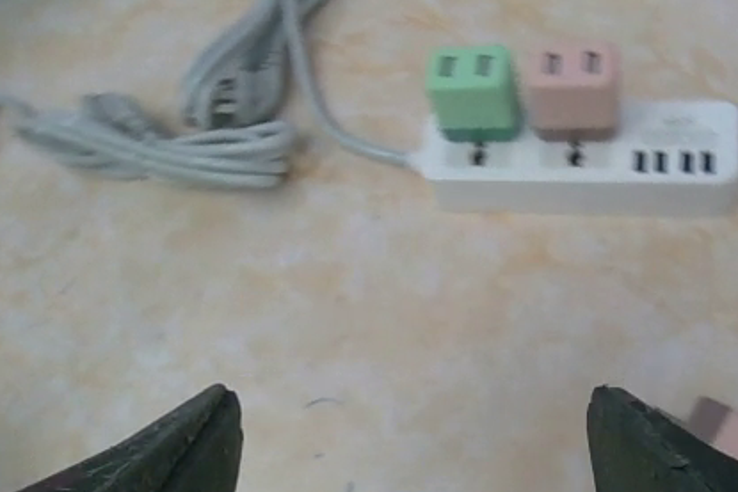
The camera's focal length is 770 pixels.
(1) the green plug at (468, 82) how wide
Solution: 4.1 centimeters.
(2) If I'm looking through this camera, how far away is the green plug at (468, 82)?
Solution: 36.2 centimeters.
